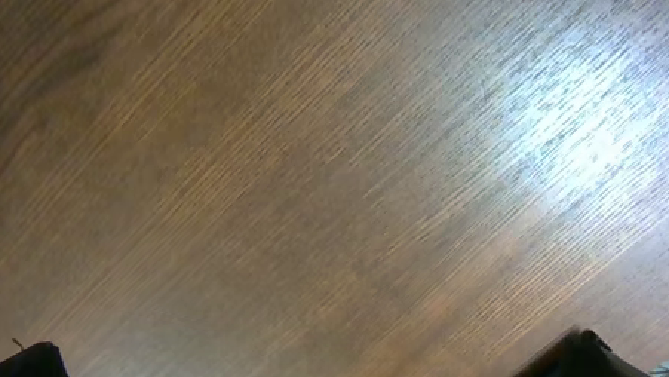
(1) How far is the point at x=364, y=201 from me, looking through this camera?
Solution: 267mm
(2) Is the point at x=465, y=63 farther from the camera than the point at x=413, y=316?
Solution: No
(3) Report the depth value at the point at x=429, y=275.
Solution: 289mm
(4) So how far is the point at x=291, y=211 from the point at x=404, y=57?
Solution: 99mm
(5) I'm checking: the point at x=404, y=57 further than 500mm from the camera?
Solution: No
(6) Give me the direct distance from the point at x=429, y=275 to the point at x=465, y=63.
Solution: 122mm
